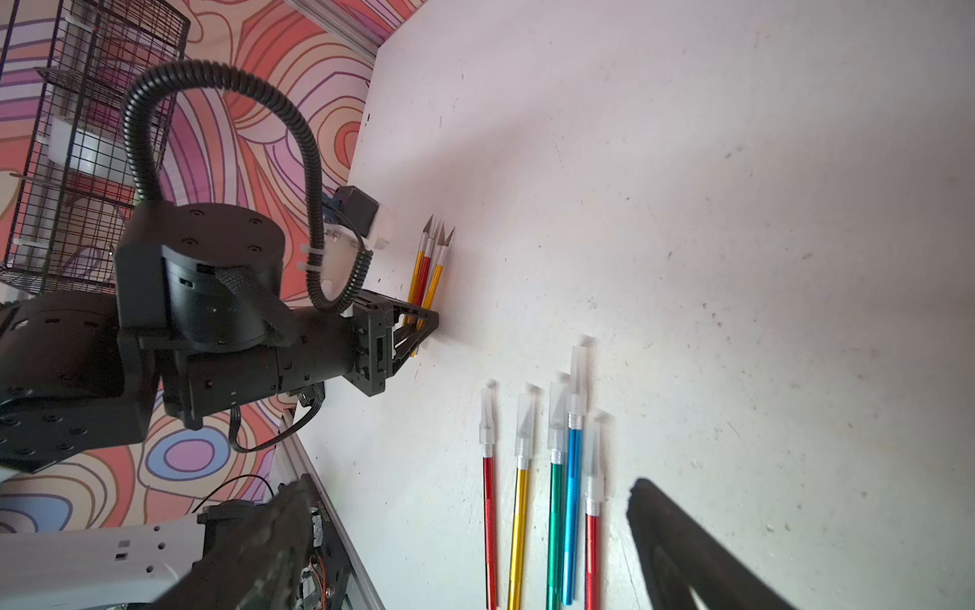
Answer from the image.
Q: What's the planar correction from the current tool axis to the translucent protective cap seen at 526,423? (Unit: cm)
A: The in-plane displacement from the gripper axis to the translucent protective cap seen at 526,423 amounts to 3.8 cm right and 9.1 cm down.
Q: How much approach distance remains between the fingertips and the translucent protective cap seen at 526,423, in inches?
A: The translucent protective cap seen at 526,423 is 4.7 in ahead.
